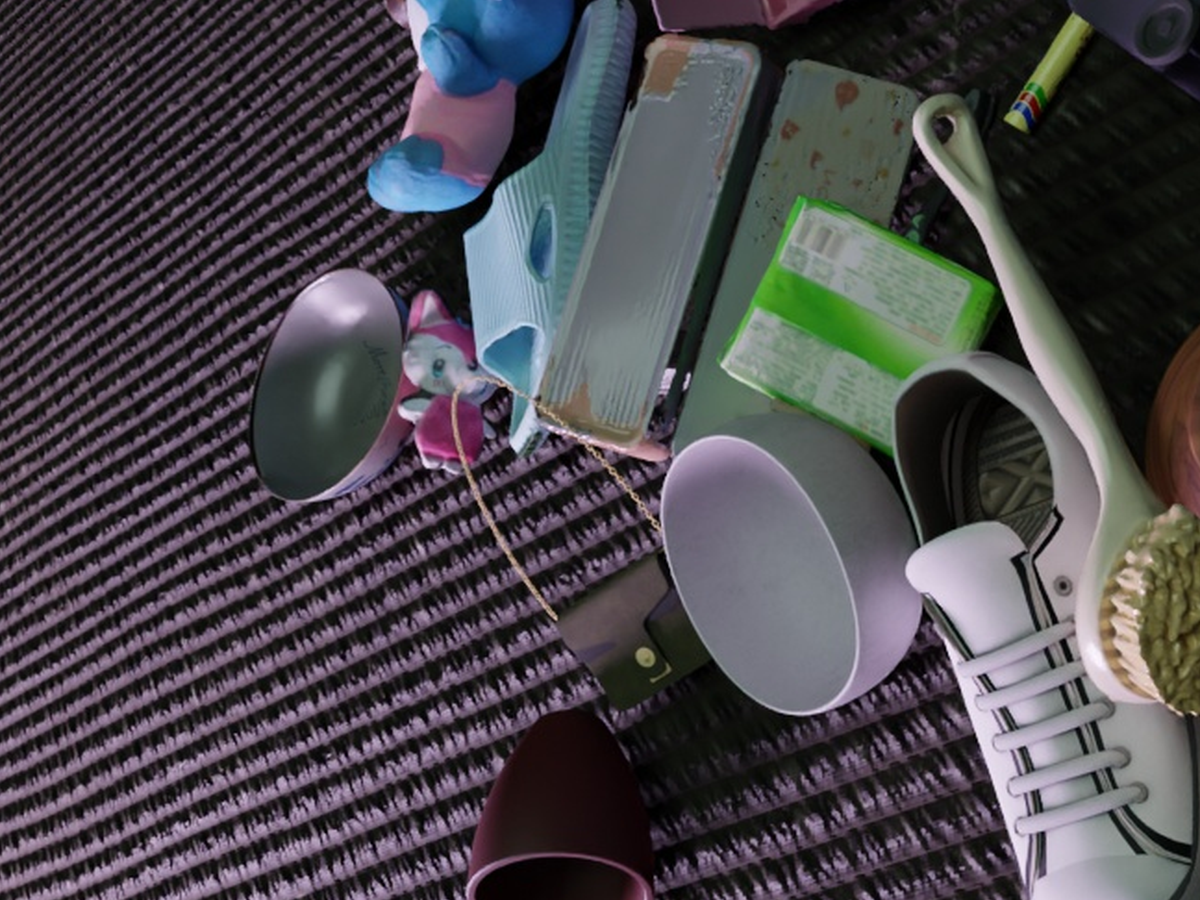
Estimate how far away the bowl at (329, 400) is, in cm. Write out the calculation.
Opposite edges: (329, 272), (329, 500)
True size ≈ 14.0 cm
Size in pixels = 500 - 272 = 228 px
Focal length ≈ 1700 px
Depth = focal length · true size / size in pixels = 1700 · 14.0 / 228 = 104.4 cm
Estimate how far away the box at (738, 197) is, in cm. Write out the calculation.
Opposite edges: (751, 43), (620, 452)
True size ≈ 21.4 cm
Size in pixels = √((751 - 620)² + (452 - 43)²) = 429 px
Depth = focal length · true size / size in pixels = 1700 · 21.4 / 429 = 84.8 cm
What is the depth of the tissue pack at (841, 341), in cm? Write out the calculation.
Opposite edges: (775, 252), (977, 348)
True size ≈ 10.4 cm
Size in pixels = √((977 - 775)² + (348 - 252)²) = 224 px
Depth = focal length · true size / size in pixels = 1700 · 10.4 / 224 = 78.9 cm
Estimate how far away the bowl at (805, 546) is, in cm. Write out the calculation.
Opposite edges: (790, 414), (790, 716)
True size ≈ 13.5 cm
Size in pixels = 716 - 414 = 302 px
Depth = focal length · true size / size in pixels = 1700 · 13.5 / 302 = 76.0 cm
